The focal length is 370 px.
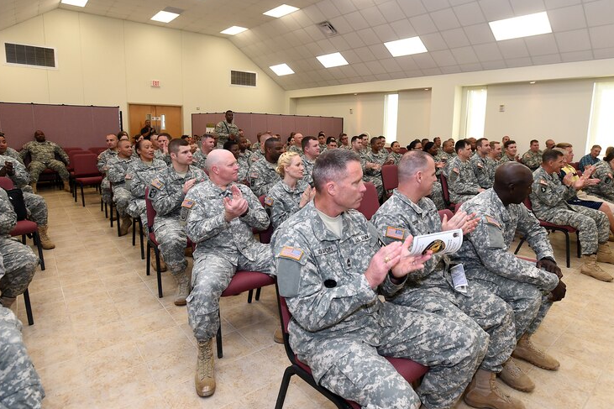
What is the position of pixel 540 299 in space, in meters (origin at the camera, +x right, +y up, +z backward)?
(1.41, -0.57, -2.23)

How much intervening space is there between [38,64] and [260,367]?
37.6 ft

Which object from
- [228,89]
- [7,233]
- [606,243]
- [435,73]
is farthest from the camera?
[228,89]

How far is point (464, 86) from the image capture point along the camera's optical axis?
34.0ft

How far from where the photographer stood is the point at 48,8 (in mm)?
9699

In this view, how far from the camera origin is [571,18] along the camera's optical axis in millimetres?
7109

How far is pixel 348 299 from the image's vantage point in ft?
4.58

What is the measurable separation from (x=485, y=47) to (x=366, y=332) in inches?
363

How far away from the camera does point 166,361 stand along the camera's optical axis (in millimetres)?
2392

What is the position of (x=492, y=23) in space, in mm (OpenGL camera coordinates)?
(4080, 3969, -8011)

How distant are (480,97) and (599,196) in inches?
227

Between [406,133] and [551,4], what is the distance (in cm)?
556

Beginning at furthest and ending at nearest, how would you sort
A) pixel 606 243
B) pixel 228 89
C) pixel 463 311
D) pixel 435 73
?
pixel 228 89 → pixel 435 73 → pixel 606 243 → pixel 463 311

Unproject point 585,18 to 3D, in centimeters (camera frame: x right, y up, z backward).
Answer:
(535, 357, -700)

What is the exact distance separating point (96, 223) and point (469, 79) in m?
9.38

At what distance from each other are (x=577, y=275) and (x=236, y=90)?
12.6m

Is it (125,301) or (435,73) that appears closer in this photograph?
(125,301)

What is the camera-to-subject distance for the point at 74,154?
7.51 meters

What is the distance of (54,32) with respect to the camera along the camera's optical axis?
10.1 metres

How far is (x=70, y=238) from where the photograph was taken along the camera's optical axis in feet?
16.0

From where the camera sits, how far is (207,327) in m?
2.17

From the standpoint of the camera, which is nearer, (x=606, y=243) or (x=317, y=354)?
(x=317, y=354)

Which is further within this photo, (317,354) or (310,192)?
(310,192)
